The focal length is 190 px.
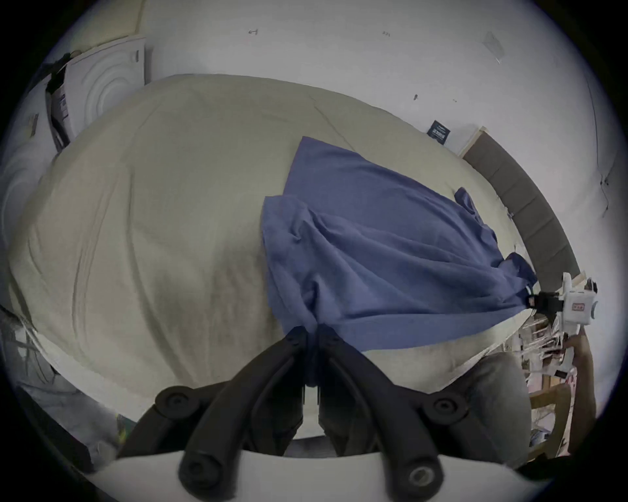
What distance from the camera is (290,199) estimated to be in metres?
0.209

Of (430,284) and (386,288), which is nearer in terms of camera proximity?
(386,288)

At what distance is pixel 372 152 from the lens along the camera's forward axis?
1.169 ft

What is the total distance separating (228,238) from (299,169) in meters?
0.144

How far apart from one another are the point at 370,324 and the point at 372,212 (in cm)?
15.5

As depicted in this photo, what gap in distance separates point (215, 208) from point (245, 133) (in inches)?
7.00

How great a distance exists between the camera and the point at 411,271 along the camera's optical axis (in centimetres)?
20.5

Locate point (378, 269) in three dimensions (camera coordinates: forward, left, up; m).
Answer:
(0.196, -0.070, -0.020)

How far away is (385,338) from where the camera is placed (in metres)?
0.154

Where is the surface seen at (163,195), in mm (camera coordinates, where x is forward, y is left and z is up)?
(165, 178, 67)

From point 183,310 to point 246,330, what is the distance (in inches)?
2.26

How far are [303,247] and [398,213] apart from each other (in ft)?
0.566

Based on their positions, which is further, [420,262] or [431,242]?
[431,242]

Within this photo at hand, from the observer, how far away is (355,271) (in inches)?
6.99

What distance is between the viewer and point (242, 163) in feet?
0.729

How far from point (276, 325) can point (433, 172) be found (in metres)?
0.573

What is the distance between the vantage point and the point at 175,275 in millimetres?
135

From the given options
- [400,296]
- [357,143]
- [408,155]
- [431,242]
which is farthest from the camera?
[408,155]

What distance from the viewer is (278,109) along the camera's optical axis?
1.173 ft

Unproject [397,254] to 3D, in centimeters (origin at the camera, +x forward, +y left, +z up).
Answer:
(20.7, -9.9, -0.3)

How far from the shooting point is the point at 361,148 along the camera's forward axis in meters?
0.349

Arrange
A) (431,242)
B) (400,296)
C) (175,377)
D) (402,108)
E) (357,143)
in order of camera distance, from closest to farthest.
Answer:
(175,377) → (400,296) → (431,242) → (357,143) → (402,108)

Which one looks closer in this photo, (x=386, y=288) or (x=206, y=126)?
(x=386, y=288)
